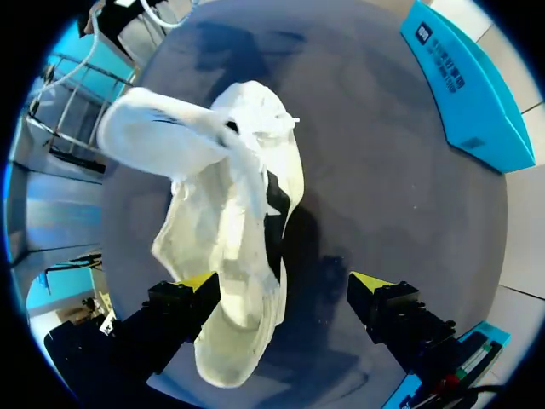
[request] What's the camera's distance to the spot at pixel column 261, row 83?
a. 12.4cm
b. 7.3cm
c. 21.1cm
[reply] c. 21.1cm
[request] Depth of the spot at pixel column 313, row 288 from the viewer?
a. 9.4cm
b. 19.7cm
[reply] b. 19.7cm
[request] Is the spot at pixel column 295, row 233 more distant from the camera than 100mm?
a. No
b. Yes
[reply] b. Yes
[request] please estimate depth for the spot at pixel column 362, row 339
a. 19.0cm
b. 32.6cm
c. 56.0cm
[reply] a. 19.0cm
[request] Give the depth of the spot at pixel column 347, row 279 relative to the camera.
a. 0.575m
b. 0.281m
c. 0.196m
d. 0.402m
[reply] c. 0.196m
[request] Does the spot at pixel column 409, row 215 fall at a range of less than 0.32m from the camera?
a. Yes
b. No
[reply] a. Yes
